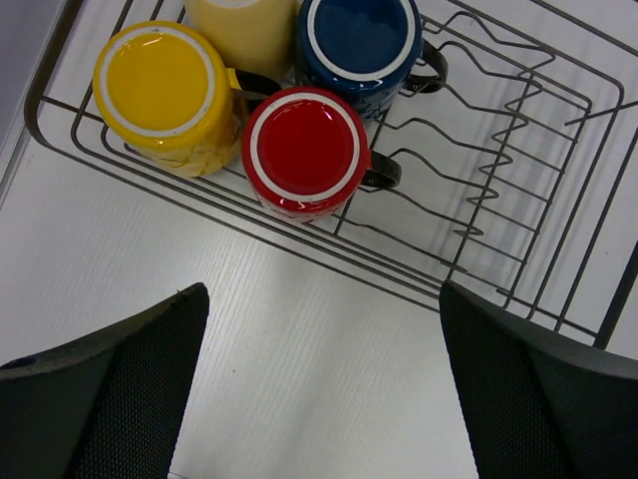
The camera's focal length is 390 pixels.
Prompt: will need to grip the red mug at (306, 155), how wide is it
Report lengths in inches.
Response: From the image, the width of the red mug at (306, 155) is estimated at 3 in.

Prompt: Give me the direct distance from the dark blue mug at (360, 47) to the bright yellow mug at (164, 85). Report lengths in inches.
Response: Between the dark blue mug at (360, 47) and the bright yellow mug at (164, 85), the distance is 5 in.

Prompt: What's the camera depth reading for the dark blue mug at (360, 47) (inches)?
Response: In this image, the depth of the dark blue mug at (360, 47) is roughly 10 in.

